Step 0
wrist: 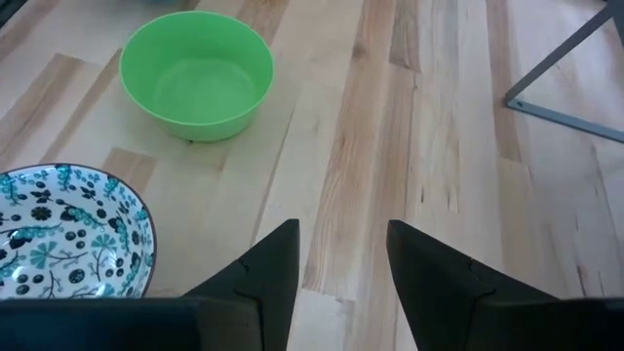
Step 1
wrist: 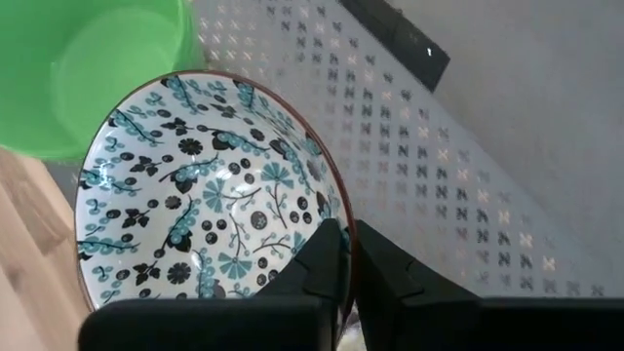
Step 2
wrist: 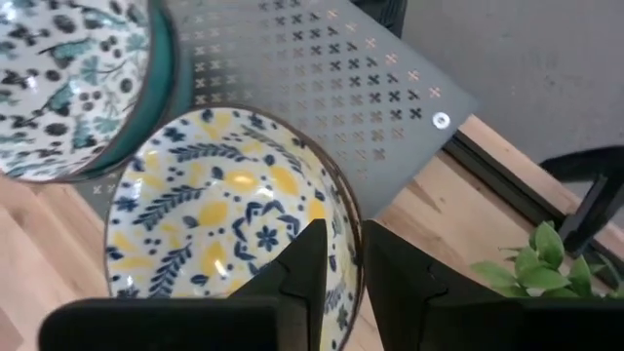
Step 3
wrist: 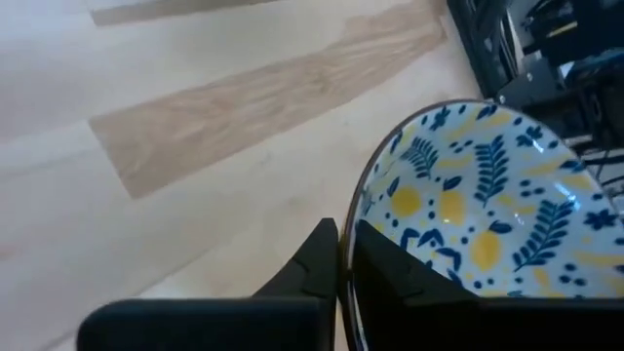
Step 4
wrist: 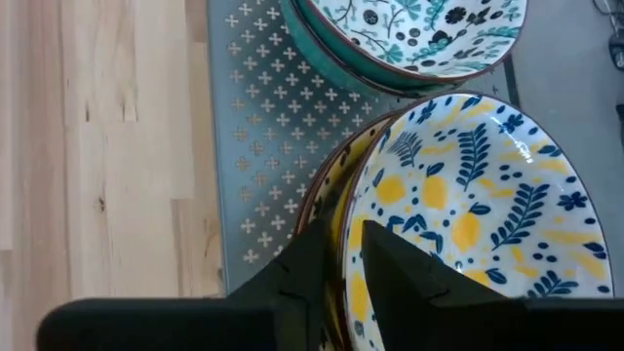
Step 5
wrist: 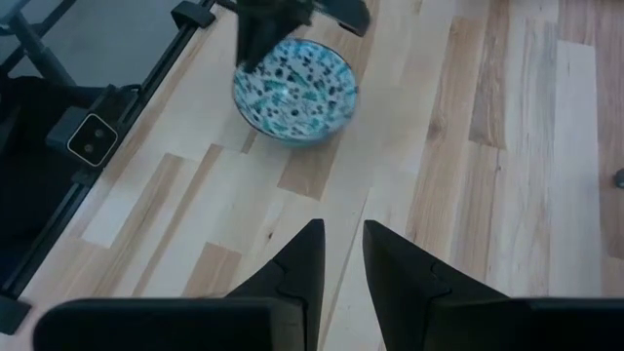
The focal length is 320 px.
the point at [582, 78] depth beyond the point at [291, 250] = 290 mm
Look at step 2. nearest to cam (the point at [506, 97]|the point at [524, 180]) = the point at [524, 180]
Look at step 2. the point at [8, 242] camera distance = 400 mm
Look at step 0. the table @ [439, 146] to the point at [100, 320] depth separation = 288 mm
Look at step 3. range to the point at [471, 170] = 143 mm
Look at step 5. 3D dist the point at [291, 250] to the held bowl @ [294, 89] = 291 mm
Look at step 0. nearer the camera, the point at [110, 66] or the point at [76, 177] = the point at [76, 177]
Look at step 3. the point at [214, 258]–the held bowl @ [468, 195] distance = 140 mm
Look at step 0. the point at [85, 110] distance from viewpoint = 266 mm
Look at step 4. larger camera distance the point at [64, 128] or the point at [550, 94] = the point at [550, 94]
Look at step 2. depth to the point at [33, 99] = 184 mm
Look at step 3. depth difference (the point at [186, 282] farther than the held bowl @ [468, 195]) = 23 mm
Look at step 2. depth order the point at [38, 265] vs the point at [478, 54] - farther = the point at [478, 54]
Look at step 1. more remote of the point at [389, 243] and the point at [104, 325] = the point at [389, 243]
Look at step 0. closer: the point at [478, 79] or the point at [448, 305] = the point at [448, 305]
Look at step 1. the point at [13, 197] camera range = 364 mm
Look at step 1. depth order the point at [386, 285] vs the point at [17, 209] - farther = the point at [17, 209]
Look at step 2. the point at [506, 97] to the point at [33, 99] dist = 1138 mm
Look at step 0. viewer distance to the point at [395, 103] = 337 mm
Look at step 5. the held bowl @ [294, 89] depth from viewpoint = 346 mm
